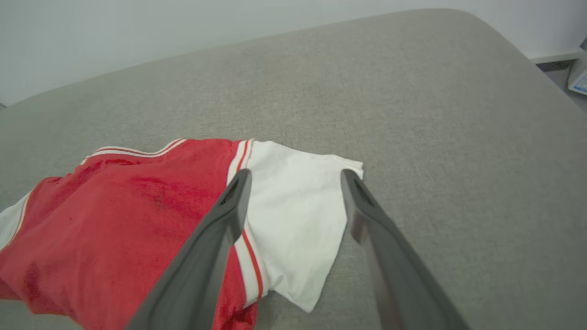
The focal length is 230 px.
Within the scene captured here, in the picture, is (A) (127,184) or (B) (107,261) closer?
(B) (107,261)

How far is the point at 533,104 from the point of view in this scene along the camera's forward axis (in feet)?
0.758

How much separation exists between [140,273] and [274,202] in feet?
0.385

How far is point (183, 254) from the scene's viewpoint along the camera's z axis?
2.55 inches

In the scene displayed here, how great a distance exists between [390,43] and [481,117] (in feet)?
0.549

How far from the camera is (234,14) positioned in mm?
542

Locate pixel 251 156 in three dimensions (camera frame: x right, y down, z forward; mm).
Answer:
(-42, -7, 227)

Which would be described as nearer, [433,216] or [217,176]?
[433,216]

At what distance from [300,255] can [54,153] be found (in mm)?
392

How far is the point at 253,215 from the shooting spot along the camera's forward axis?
0.670ft

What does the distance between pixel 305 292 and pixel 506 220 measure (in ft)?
0.572

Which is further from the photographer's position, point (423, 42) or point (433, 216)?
point (423, 42)

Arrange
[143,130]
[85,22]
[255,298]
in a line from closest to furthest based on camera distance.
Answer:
1. [255,298]
2. [143,130]
3. [85,22]

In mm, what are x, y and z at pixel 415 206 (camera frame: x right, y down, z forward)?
(109, 38, 194)

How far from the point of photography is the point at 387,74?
11.19 inches

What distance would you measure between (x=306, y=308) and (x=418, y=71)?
11.61 inches

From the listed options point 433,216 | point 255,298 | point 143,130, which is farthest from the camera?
point 143,130

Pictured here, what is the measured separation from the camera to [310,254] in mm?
187

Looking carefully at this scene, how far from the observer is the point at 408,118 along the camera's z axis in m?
0.240

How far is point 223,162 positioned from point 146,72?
0.317 m

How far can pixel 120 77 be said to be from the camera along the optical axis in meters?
0.422

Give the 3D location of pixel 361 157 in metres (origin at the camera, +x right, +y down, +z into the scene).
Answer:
(0.070, -0.005, 0.225)

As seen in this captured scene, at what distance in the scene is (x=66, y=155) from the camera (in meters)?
0.305
